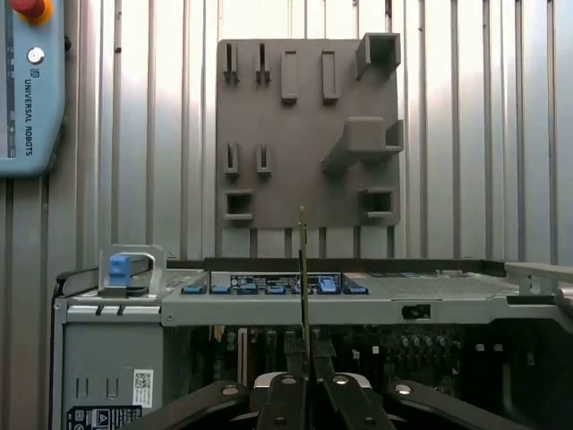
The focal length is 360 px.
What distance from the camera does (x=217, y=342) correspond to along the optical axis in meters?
0.38

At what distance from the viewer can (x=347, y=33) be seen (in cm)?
41.8

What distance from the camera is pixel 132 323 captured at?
0.779 feet

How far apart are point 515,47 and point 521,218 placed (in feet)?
0.68

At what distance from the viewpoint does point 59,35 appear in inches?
14.55

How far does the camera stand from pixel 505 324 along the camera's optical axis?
387mm

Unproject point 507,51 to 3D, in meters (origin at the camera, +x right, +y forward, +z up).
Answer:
(0.269, 0.425, 0.204)

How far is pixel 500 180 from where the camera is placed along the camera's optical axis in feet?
1.37

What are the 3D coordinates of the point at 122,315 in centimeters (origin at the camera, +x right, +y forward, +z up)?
(-10.8, 23.4, -6.4)

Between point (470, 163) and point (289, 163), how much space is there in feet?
0.71

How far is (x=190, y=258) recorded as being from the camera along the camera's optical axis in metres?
0.40

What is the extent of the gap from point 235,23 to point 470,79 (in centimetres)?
28.8

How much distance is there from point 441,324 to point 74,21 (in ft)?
1.78

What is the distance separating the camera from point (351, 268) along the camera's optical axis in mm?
393
